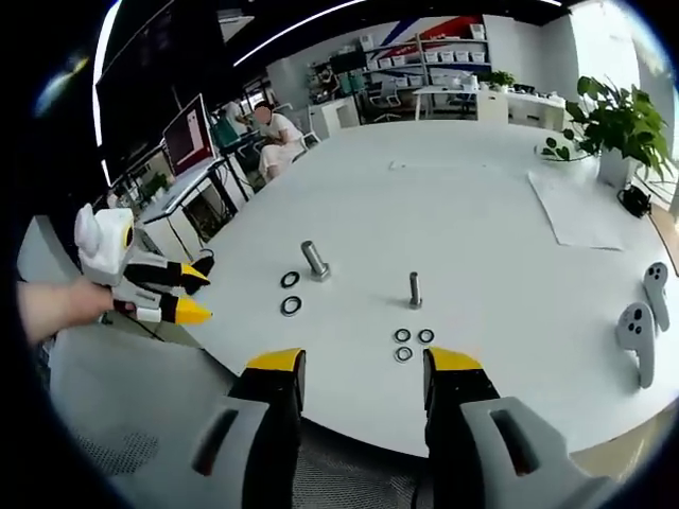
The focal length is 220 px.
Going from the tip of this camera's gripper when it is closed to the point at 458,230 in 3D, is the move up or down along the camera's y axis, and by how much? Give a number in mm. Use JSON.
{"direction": "up", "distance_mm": 93}

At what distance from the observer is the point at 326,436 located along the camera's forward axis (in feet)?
0.603

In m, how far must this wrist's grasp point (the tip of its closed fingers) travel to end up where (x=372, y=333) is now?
0.142

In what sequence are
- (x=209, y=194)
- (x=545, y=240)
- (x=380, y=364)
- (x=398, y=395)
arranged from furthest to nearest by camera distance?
(x=209, y=194), (x=545, y=240), (x=380, y=364), (x=398, y=395)

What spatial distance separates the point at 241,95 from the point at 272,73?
1009mm

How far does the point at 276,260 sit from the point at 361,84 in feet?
14.268

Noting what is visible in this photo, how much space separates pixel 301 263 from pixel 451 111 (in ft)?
15.936

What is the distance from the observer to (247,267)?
42.2cm

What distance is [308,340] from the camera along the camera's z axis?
0.901 ft

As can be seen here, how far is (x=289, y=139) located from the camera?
2.211m

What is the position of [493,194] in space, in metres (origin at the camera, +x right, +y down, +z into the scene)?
(0.289, -0.122, 0.397)

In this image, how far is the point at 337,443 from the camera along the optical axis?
176 mm

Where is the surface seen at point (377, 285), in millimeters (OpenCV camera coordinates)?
(29, 47, 314)

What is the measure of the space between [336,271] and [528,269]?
299 mm

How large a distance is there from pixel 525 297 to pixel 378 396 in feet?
0.731

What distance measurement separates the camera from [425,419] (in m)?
0.172

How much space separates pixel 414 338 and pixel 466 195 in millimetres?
322

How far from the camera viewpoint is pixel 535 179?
15.80 inches

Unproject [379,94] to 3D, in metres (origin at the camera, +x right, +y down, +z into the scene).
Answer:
(0.521, -3.596, 4.167)

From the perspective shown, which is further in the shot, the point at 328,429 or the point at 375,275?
the point at 375,275

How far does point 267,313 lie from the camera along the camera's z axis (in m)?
0.324

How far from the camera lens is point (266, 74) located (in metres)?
4.196

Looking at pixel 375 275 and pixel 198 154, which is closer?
pixel 375 275

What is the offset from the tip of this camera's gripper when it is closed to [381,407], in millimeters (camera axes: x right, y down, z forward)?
(15, 107, 66)

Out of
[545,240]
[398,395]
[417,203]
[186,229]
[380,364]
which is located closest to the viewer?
[398,395]

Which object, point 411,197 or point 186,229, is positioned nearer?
point 411,197

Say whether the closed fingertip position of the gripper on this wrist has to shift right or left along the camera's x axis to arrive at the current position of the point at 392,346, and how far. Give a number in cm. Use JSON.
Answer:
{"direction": "right", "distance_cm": 3.0}
